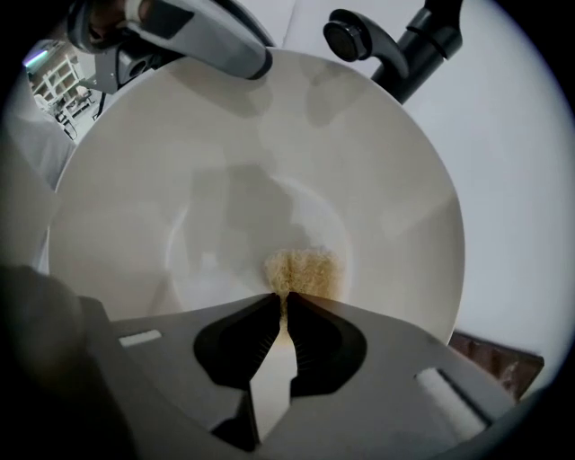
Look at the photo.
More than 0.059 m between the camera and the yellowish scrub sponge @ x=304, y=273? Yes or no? yes
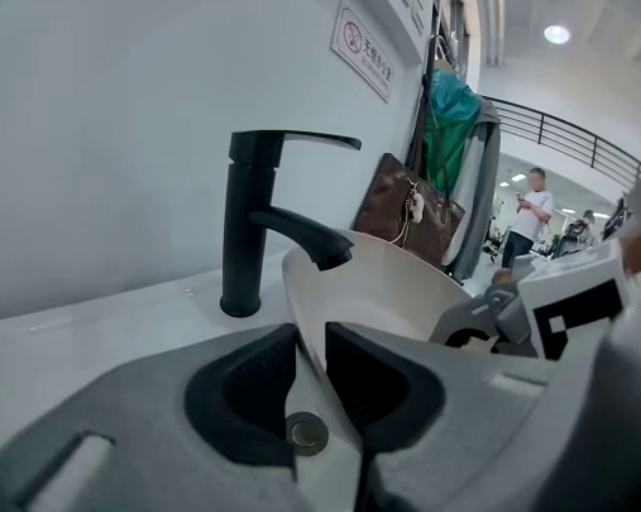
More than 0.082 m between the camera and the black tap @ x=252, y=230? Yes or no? yes
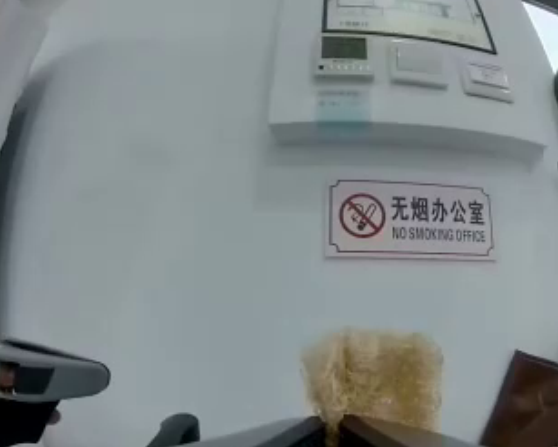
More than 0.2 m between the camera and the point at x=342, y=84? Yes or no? yes
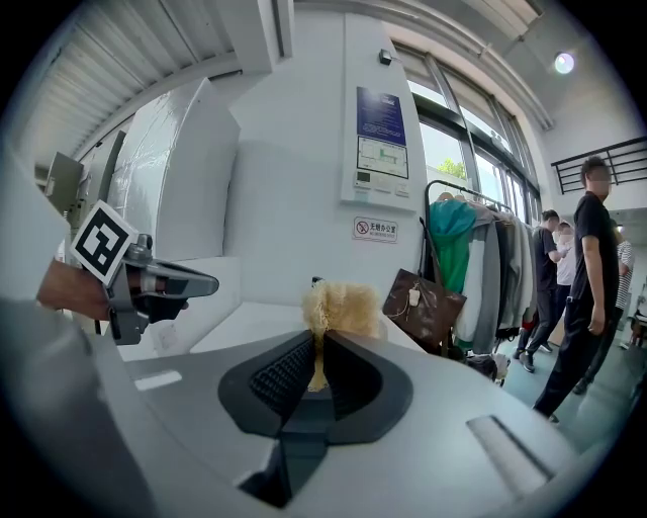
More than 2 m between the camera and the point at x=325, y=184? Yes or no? no
